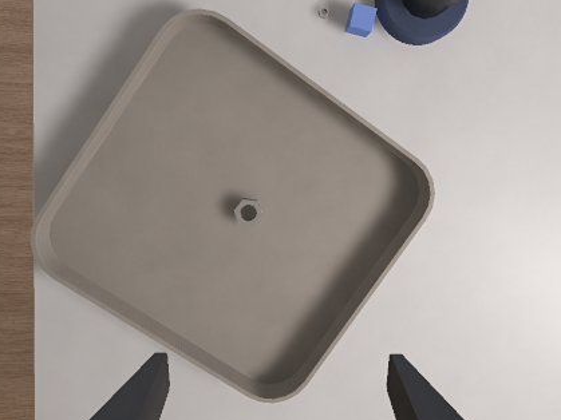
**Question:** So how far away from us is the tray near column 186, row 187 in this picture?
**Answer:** 436 millimetres, roughly.

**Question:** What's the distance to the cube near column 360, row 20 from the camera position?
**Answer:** Somewhere near 407 millimetres.

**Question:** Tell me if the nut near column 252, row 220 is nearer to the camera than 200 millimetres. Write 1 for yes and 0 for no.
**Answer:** 0

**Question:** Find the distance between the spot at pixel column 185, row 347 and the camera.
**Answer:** The camera is 442 millimetres from the spot at pixel column 185, row 347.

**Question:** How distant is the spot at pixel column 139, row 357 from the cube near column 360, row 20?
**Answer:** I get 410 millimetres.

